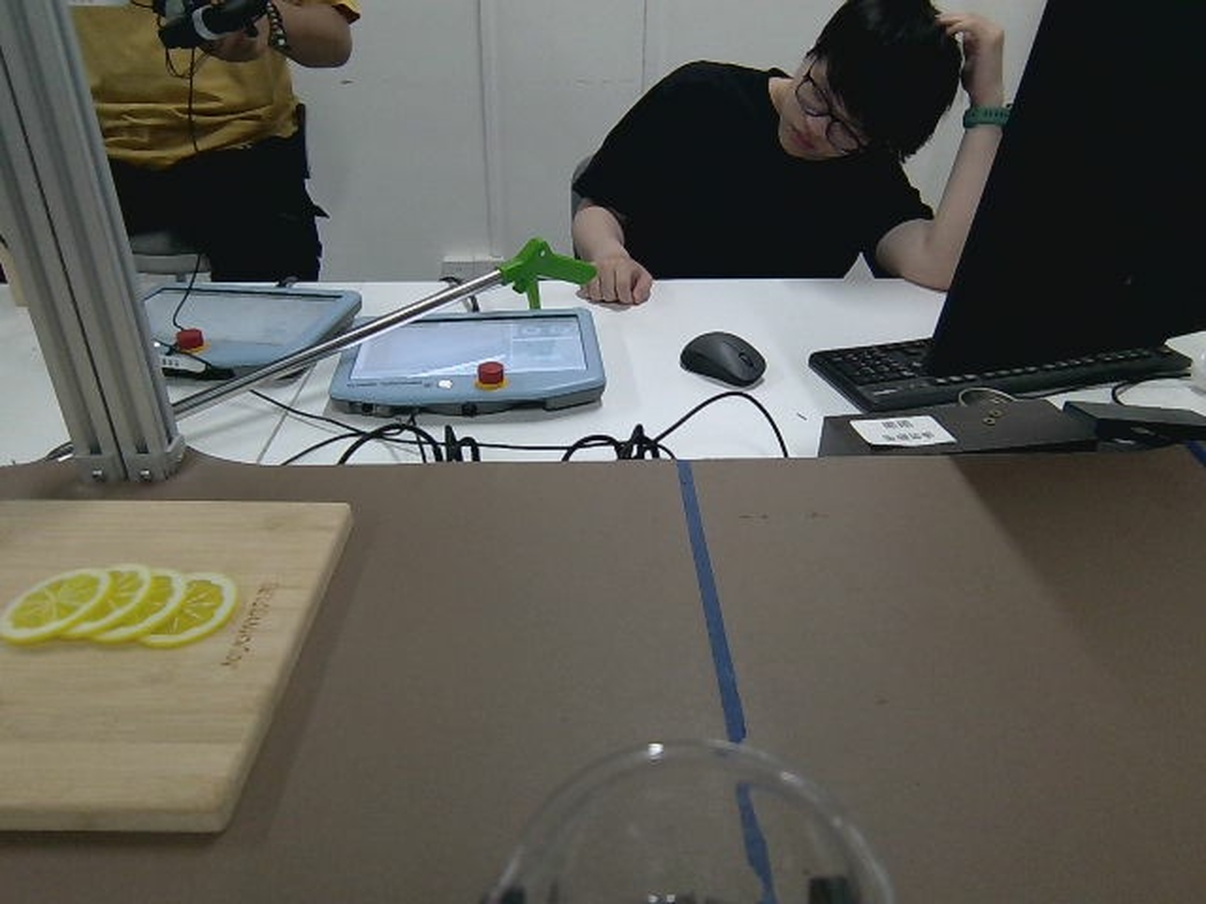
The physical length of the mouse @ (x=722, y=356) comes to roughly 98 mm.
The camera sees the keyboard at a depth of 982 mm.
